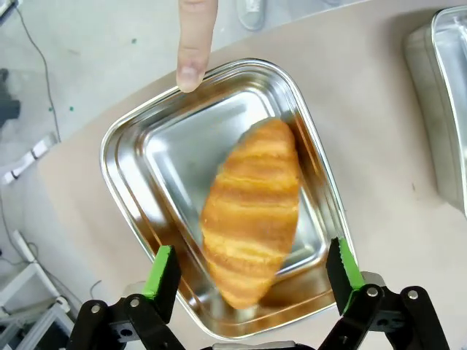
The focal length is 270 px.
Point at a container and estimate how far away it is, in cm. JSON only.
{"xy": [131, 146], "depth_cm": 18.1}
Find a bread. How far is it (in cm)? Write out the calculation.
Position in the image: (252, 211)
Endpoints: (203, 209), (297, 217)
Span in pixels = √((297 − 203)² + (217 − 209)²) = 94 px
Actual span ≈ 6.3 cm
Distance from the camera = focal length × actual span ÷ span in pixels = 270 × 6.3 ÷ 94 = 18.1 cm
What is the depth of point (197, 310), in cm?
19.0
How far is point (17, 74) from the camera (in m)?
1.013
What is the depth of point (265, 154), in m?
0.164
